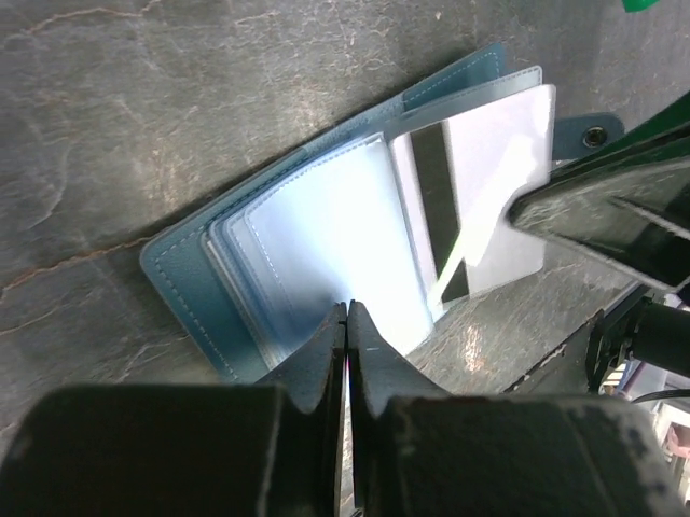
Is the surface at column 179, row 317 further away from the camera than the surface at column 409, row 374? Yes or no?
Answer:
yes
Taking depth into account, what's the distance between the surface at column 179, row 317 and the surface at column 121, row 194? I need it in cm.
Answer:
3.5 centimeters
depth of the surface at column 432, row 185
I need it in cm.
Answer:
15.0 centimeters
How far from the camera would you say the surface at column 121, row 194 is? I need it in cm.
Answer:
10.3 centimeters
